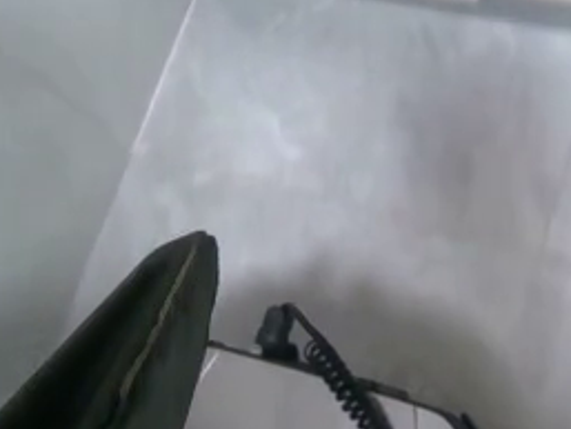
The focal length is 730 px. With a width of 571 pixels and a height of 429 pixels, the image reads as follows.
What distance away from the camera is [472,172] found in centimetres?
80.6

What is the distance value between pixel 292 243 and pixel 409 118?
201 mm

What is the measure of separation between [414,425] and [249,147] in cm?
50.3

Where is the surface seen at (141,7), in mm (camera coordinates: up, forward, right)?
(243, 940, -163)

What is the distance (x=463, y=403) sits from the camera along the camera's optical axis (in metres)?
0.733

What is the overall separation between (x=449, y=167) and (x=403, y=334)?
7.76 inches

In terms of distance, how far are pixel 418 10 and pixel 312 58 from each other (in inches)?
5.65

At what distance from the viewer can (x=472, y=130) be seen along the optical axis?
0.818 metres

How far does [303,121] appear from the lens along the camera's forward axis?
914mm

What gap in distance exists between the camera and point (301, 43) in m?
0.938

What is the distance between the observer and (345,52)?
2.986 feet

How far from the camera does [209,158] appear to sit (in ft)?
3.131

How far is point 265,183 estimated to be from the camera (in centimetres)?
91.3

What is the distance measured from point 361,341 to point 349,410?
28.6cm

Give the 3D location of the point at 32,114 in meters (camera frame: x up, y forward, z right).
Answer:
(0.105, 0.868, -0.263)

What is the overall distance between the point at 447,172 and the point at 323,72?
0.681 ft

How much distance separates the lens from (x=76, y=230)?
0.961m

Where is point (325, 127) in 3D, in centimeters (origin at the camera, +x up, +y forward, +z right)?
(10.4, 89.9, 5.1)
